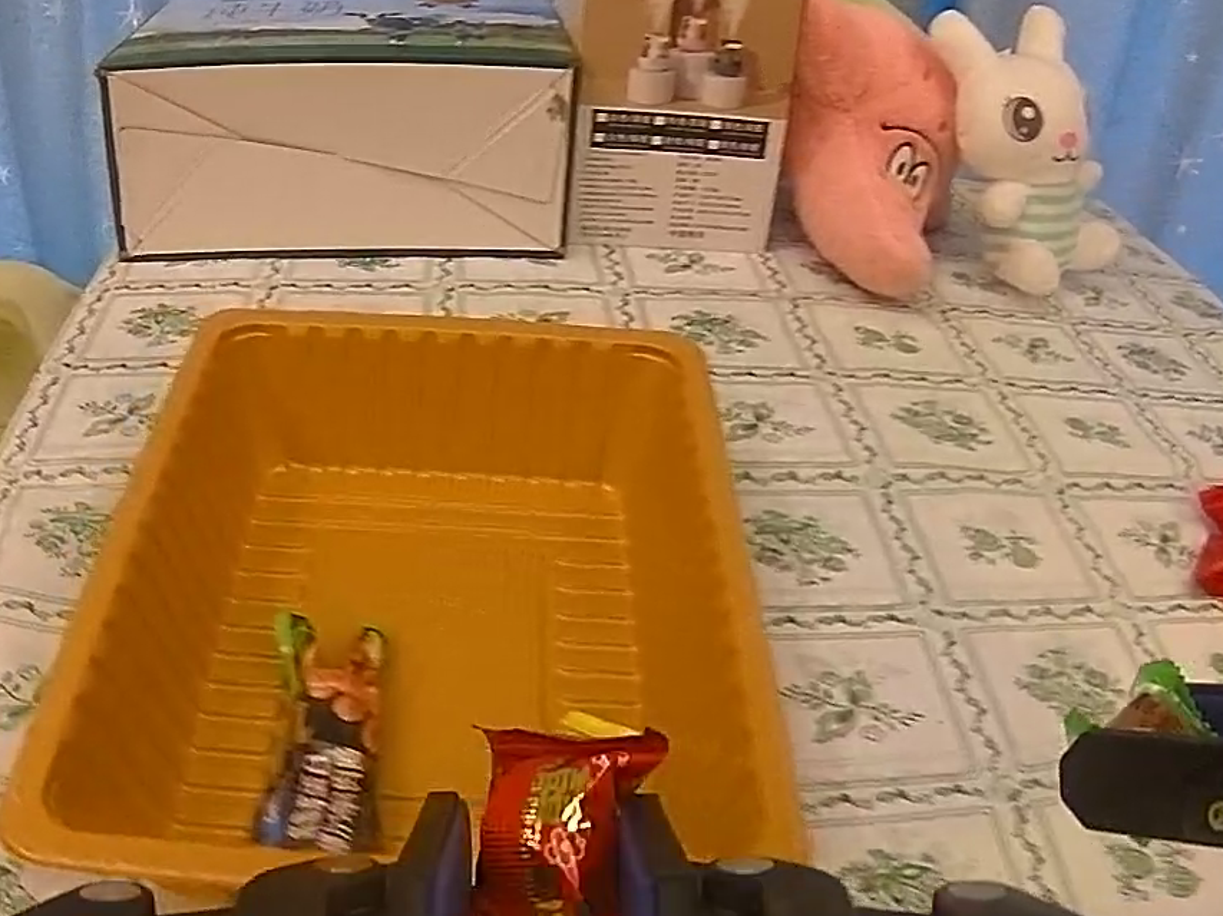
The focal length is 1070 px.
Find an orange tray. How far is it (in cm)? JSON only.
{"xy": [508, 496], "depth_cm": 46.3}
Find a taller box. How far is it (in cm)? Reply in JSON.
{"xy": [684, 36], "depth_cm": 56.6}
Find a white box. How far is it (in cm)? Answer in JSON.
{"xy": [261, 121], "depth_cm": 55.7}
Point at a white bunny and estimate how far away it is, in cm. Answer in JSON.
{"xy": [1018, 101], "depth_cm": 58.7}
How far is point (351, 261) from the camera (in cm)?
61.2
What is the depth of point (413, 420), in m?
0.458
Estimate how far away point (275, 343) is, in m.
0.438
